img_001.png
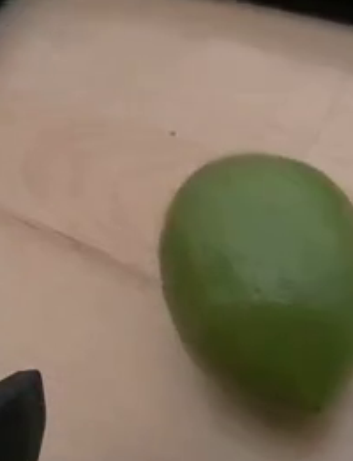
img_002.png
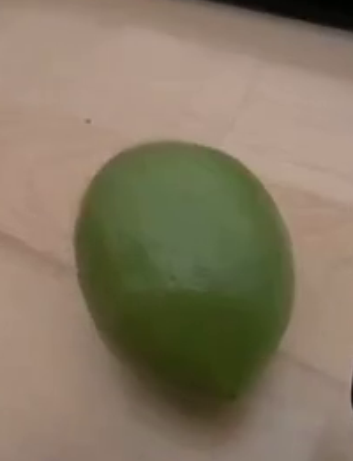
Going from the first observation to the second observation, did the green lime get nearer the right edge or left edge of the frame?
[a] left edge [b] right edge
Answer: a
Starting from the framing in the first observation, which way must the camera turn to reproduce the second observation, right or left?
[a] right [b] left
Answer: a
